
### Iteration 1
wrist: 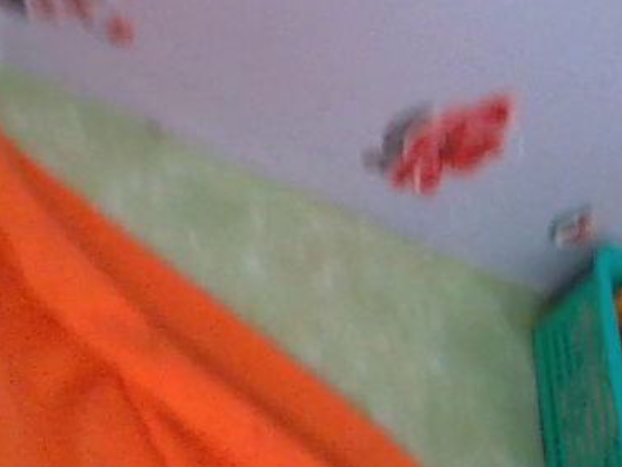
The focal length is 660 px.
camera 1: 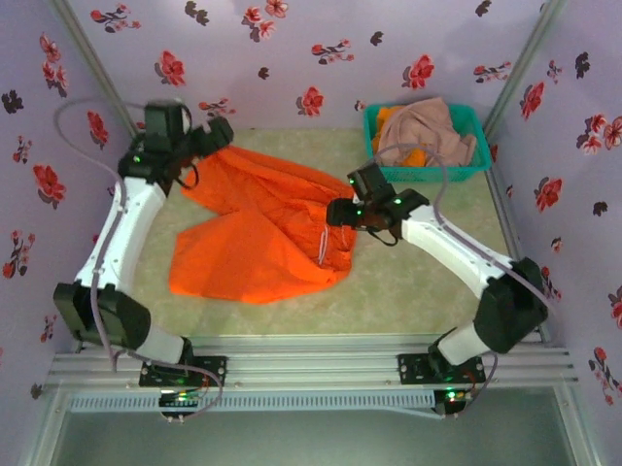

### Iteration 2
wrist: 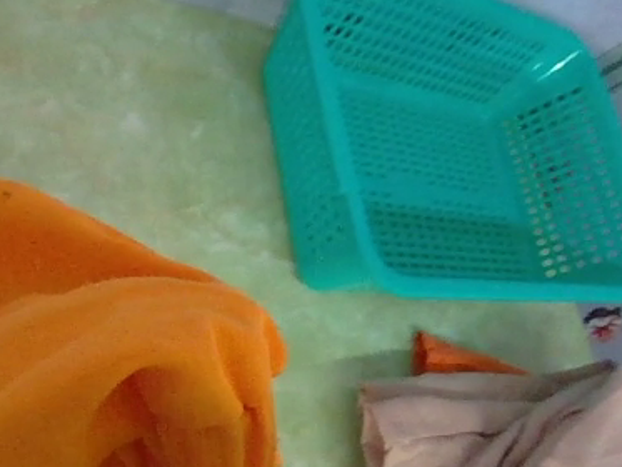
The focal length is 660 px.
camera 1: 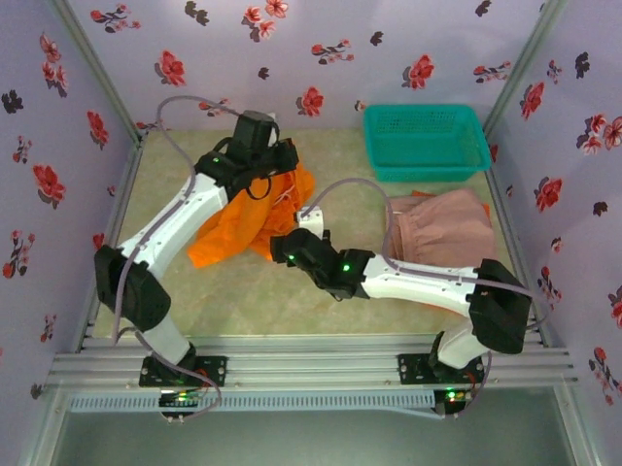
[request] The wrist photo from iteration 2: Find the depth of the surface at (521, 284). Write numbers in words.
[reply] eighteen inches
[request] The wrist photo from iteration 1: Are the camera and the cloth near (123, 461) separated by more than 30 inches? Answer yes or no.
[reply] no
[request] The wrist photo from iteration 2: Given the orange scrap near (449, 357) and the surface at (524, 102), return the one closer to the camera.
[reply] the orange scrap near (449, 357)
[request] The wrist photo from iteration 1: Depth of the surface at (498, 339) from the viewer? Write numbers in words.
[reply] twenty-five inches
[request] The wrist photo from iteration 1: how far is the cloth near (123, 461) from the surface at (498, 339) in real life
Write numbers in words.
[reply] fifteen inches
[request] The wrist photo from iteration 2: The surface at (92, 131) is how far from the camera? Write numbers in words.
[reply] seventeen inches
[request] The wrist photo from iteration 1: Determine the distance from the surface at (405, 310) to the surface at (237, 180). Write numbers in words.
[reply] seven inches
